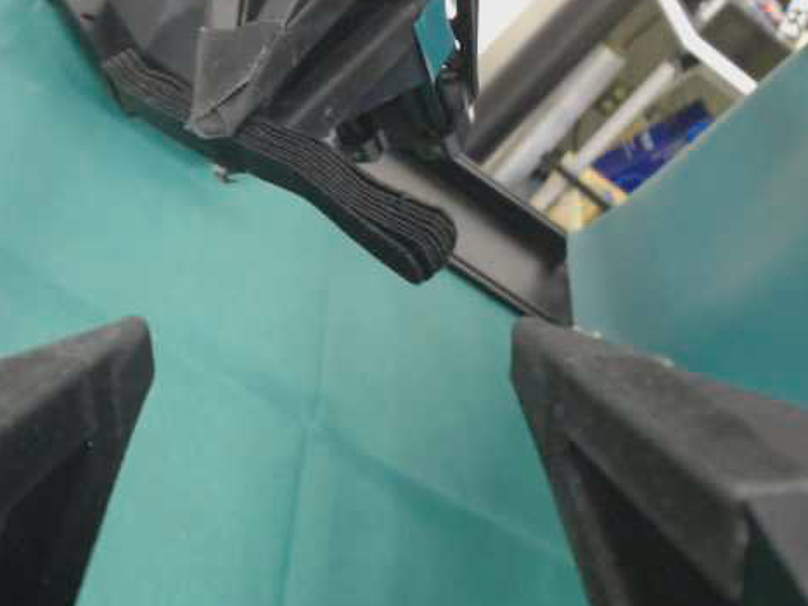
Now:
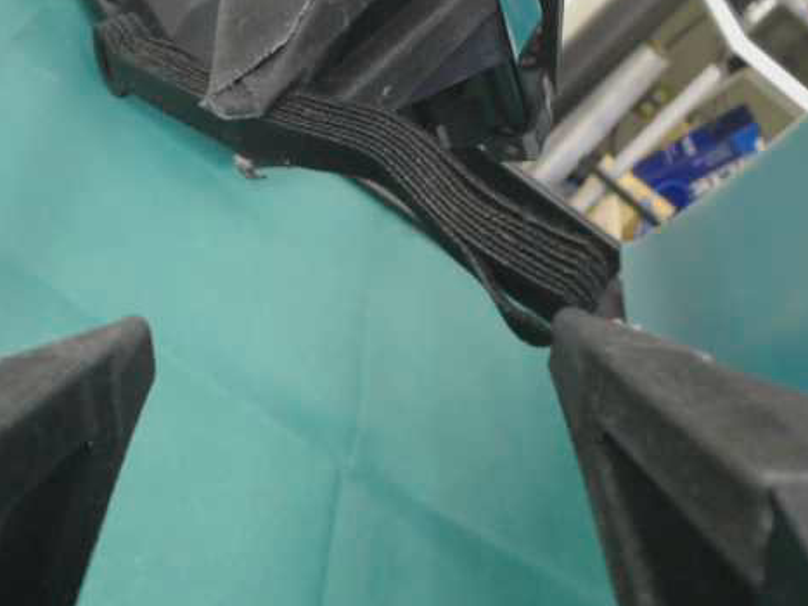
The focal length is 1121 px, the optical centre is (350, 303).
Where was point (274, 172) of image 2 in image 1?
[244, 177]
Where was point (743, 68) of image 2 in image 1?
[696, 64]
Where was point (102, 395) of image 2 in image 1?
on the gripper
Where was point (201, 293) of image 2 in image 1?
[178, 279]
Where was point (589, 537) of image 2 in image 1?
[536, 493]
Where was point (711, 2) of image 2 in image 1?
[665, 2]
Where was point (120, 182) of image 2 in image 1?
[101, 182]
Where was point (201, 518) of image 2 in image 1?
[184, 473]
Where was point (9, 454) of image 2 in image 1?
on the gripper
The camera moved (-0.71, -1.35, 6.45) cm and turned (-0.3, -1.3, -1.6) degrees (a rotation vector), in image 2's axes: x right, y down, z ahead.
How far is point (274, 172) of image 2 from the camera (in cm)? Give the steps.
In image 1: (244, 177)
Lens distortion: small
With the camera's turn undone = (244, 177) rotated by (0.3, 1.3, 1.6) degrees = (273, 169)
Disparity in y = 169 - 172 = -3 px, too small to triangulate
Estimated depth ≈ 69.0 cm
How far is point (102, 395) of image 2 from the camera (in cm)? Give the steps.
In image 1: it moves with the camera, so can't triangulate
Estimated depth ≈ 14.3 cm
